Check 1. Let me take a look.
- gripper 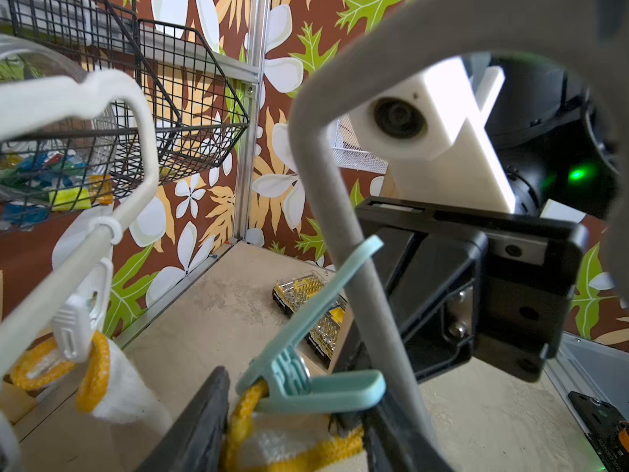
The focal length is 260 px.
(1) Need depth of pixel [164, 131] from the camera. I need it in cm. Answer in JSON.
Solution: {"result_cm": 16.5}
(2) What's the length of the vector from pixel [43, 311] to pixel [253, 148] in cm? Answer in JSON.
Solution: {"result_cm": 64.5}
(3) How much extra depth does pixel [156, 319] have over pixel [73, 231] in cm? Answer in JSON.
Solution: {"result_cm": 13.4}
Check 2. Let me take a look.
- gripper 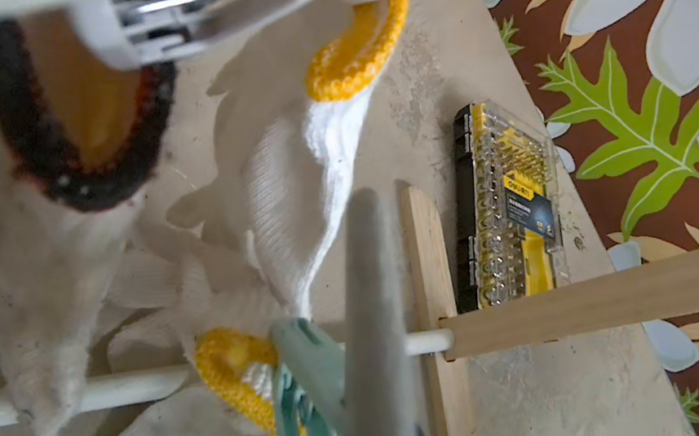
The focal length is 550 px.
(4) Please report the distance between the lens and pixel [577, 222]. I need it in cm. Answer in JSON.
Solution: {"result_cm": 61.2}
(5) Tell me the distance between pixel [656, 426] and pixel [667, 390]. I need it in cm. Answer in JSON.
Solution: {"result_cm": 5.5}
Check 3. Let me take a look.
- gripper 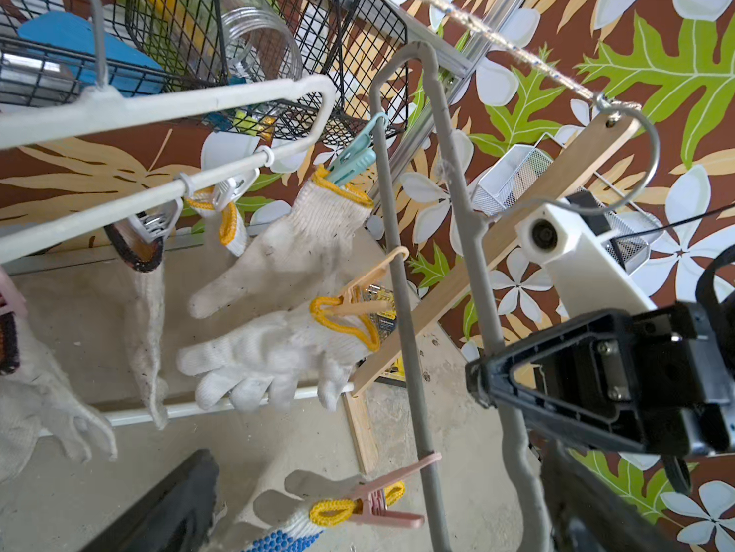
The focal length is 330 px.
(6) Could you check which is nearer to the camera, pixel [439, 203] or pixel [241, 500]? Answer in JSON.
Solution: {"result": "pixel [241, 500]"}
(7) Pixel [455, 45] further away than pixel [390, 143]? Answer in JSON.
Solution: {"result": false}
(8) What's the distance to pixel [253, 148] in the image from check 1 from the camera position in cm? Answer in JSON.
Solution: {"result_cm": 67.8}
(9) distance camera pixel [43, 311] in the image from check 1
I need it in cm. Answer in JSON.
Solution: {"result_cm": 8.2}
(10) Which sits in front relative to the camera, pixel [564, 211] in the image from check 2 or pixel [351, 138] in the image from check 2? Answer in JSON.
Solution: {"result": "pixel [351, 138] in the image from check 2"}
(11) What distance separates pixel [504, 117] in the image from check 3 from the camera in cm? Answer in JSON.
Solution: {"result_cm": 65.5}
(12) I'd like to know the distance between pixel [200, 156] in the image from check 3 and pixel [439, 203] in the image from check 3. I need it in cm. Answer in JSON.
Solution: {"result_cm": 50.6}
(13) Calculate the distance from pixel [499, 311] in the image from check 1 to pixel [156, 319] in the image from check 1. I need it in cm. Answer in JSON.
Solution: {"result_cm": 47.5}
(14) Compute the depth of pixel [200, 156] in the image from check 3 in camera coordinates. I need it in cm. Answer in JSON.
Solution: {"result_cm": 46.8}
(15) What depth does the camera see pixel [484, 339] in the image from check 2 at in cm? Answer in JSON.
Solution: {"result_cm": 38.0}
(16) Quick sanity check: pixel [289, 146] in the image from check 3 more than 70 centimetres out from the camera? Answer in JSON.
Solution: {"result": false}
